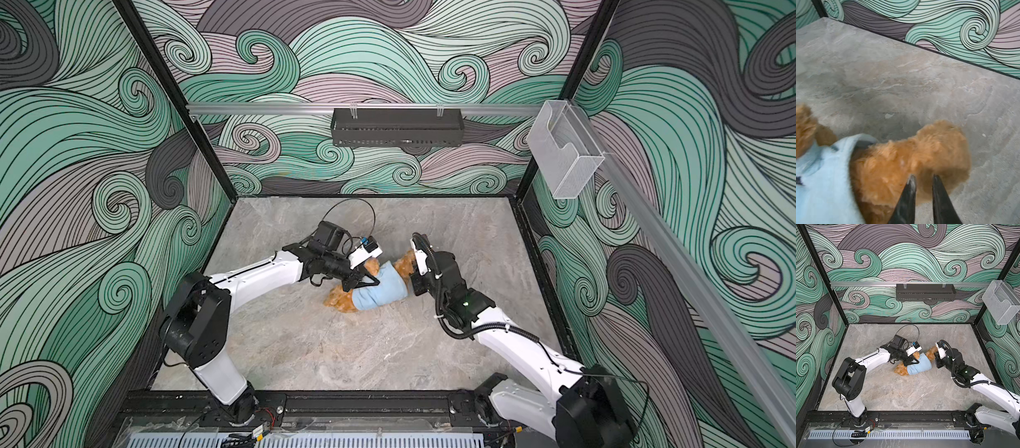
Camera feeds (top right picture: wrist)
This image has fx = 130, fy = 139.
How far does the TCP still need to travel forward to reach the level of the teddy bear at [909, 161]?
1.4 centimeters or so.
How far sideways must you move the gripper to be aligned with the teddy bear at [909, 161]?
Approximately 1.0 centimeters to the left.
